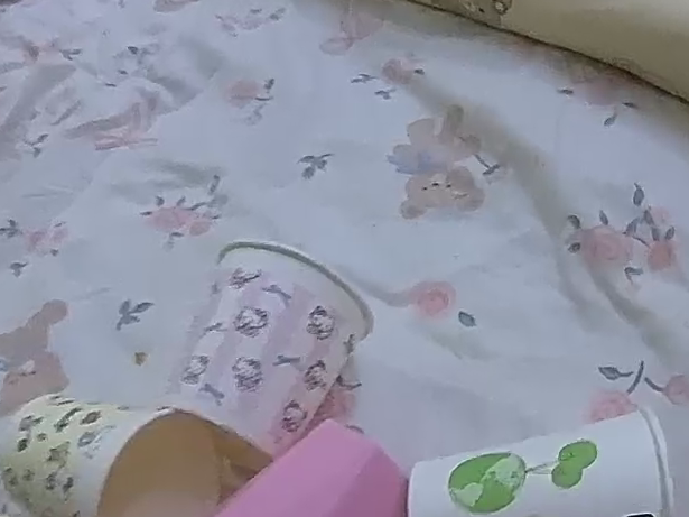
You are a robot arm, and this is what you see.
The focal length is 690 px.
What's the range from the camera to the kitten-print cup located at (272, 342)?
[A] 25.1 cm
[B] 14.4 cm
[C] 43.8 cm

[A] 25.1 cm

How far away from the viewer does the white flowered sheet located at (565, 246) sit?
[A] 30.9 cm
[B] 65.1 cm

[A] 30.9 cm

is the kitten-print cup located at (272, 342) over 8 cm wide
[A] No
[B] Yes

[A] No

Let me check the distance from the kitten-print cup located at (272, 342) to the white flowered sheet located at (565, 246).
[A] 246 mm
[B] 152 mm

[B] 152 mm

